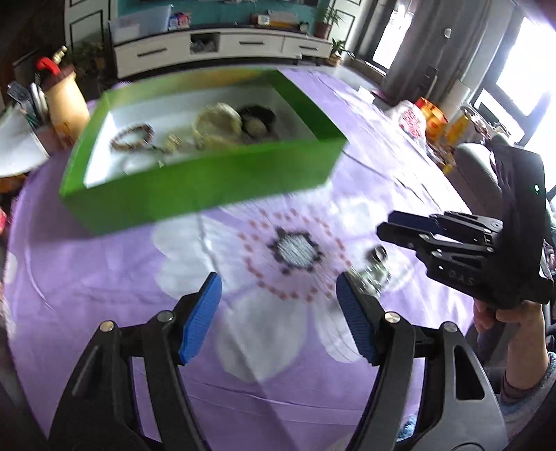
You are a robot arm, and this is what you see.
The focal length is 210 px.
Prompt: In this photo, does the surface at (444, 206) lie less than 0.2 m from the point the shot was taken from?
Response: No.

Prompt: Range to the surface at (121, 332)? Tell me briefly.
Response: Roughly 0.062 m from the viewpoint.

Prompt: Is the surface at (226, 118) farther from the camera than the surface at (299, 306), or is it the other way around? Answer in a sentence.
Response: The surface at (226, 118) is deeper.

